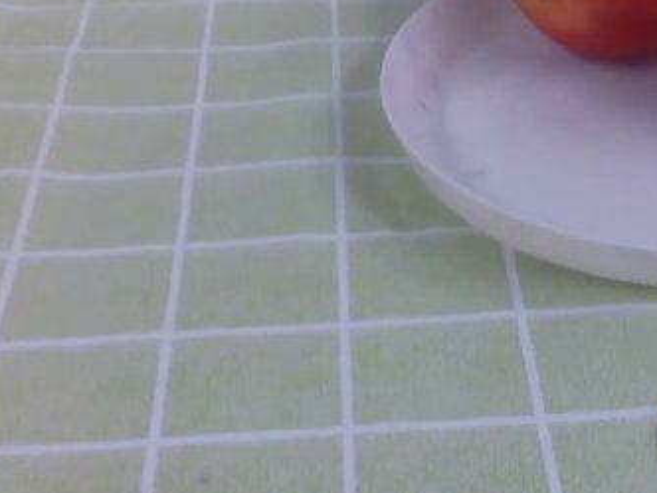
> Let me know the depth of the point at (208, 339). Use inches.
I'd say 12.8in.
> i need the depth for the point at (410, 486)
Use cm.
27.7cm or so.
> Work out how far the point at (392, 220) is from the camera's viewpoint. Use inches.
14.2in or so.
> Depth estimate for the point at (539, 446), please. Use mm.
Its depth is about 283mm.
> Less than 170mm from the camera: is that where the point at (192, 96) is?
no
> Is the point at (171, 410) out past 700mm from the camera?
no
